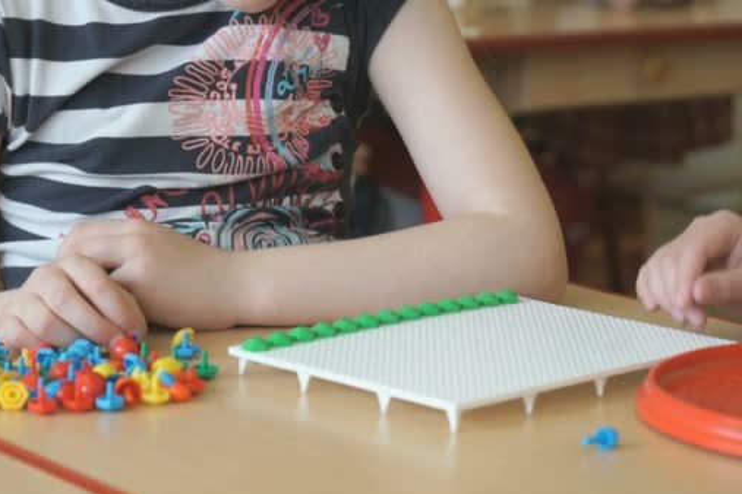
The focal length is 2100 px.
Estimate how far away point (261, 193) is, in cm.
155.1
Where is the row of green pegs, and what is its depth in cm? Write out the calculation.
Pixel: (373, 322)
Opposite edges: (242, 345), (514, 293)
Apparent size = √((514 - 242)² + (345 - 293)²) = 277 px
Actual size ≈ 16.1 cm
Distance = focal length · actual size / apparent size = 2100 · 16.1 / 277 = 122.1 cm
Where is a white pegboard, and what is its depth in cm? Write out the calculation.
Pixel: (483, 357)
Opposite edges: (242, 370), (720, 339)
Apparent size = √((720 - 242)² + (370 - 339)²) = 479 px
Actual size ≈ 26.8 cm
Distance = focal length · actual size / apparent size = 2100 · 26.8 / 479 = 117.5 cm
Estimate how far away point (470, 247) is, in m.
1.413
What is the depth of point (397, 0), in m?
1.560
